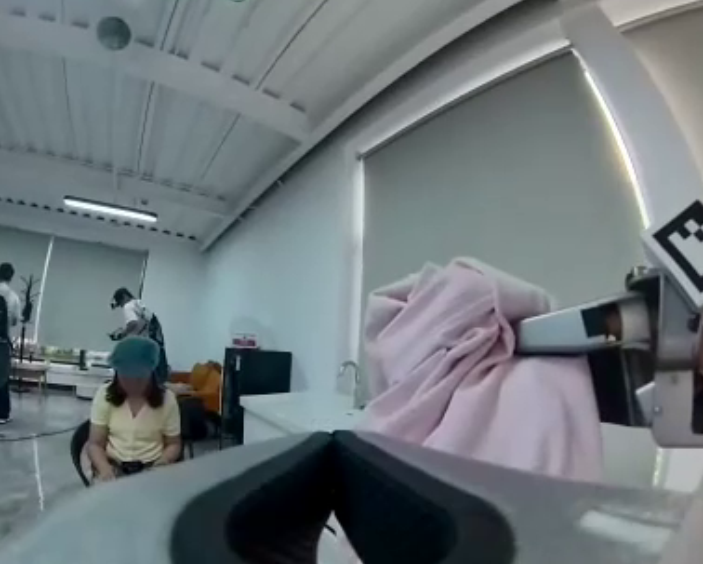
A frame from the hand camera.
Does pixel 265,41 or the seated person at 134,419 sit farther from the camera? Reply in plain English.
It's pixel 265,41.
Distance from camera: which is greater, pixel 79,200 or pixel 512,196? Reply in plain English.
Pixel 79,200, it's more distant.
Report the depth value at pixel 199,56. Use m. Reply in plain English.
The camera is 1.43 metres from pixel 199,56.
I'd like to know the distance between pixel 318,384 and the seated person at 134,419. Use m. Reply in plain English.
I get 1.09 metres.
Give me the depth of pixel 318,384. Use m. Reply in plain English.
Its depth is about 1.75 metres.
What depth would a depth sensor at the camera report for pixel 255,384? Use m. Reply in plain English.
Looks like 1.81 metres.
Next, the distance between pixel 199,56 and pixel 255,384. Use m. Reply in plain English.
Straight line: 2.28 metres.
Pixel 166,64 — depth? Use m. Reply in plain English.
About 1.34 metres.
